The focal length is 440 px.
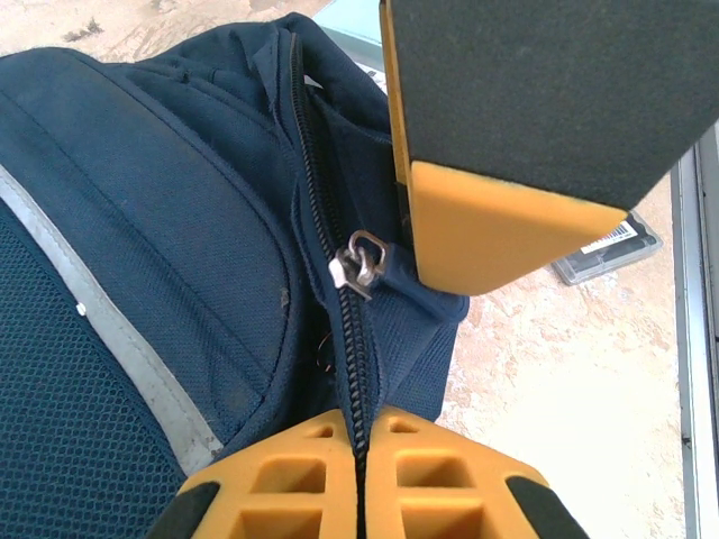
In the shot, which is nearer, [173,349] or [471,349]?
[173,349]

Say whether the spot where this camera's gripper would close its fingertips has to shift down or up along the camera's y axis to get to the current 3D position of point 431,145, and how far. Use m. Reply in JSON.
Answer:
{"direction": "up", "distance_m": 0.051}

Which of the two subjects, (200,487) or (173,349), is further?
(173,349)

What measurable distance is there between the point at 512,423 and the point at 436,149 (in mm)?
164

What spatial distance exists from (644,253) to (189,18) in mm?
366

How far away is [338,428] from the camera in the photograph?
3.19 inches

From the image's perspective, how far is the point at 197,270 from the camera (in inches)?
4.91

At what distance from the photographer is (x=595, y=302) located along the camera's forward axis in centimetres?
21.9

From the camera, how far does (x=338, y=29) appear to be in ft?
0.98

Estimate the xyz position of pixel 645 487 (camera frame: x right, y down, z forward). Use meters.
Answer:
(0.116, 0.087, 0.174)

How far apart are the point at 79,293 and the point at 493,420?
0.535 ft

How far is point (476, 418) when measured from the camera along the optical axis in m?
0.19

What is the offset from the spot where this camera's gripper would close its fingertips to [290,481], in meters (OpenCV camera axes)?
(-0.013, 0.001, -0.019)

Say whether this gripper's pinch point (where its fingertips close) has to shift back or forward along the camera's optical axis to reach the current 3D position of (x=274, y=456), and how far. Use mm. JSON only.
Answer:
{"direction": "back", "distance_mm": 21}

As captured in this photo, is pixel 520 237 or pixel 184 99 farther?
pixel 184 99

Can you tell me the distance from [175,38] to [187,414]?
12.77 inches

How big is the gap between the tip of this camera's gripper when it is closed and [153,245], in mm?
83

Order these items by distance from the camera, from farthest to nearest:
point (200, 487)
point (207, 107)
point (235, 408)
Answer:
point (207, 107)
point (235, 408)
point (200, 487)

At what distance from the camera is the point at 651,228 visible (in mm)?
233

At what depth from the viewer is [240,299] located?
0.392 feet

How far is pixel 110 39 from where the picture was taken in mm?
335

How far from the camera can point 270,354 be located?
0.11 meters

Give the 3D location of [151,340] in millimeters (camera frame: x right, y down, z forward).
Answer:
(-56, 19, 120)

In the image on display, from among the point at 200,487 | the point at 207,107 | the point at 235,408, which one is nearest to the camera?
the point at 200,487

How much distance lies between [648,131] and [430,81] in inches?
1.00

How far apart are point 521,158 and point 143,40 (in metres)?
0.37

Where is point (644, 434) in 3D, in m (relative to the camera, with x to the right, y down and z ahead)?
(0.123, 0.070, 0.185)
